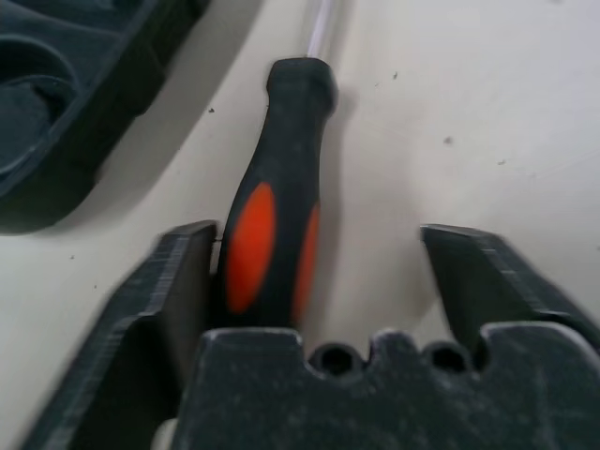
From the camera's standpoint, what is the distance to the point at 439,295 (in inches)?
3.73

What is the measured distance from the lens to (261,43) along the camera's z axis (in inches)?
5.04

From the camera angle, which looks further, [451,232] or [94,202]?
[94,202]

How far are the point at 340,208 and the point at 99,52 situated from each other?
3.32 inches

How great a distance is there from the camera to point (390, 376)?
5.5cm

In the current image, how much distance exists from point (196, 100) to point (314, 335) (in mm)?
85

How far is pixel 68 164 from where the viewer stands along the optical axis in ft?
0.344

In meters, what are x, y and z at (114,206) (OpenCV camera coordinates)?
(-0.057, -0.005, 0.115)

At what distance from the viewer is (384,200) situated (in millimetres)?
109

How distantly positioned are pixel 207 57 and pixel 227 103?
2.2 centimetres

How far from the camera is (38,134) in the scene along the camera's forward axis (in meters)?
0.100

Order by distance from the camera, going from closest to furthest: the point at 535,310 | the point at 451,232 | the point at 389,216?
the point at 535,310 < the point at 451,232 < the point at 389,216

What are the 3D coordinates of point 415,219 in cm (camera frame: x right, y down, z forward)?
(3.5, -0.1, 10.6)

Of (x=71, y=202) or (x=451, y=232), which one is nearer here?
(x=451, y=232)

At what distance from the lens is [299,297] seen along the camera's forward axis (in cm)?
9.4

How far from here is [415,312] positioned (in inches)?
3.85

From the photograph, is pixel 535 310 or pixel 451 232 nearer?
pixel 535 310

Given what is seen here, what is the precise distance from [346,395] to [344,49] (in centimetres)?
11.1

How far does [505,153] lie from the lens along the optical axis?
0.110m

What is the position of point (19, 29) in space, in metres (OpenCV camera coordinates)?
(-0.083, -0.059, 0.110)

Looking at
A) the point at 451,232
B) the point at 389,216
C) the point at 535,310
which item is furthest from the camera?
the point at 389,216

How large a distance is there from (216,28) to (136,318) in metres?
0.114

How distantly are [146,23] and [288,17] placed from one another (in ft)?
0.159
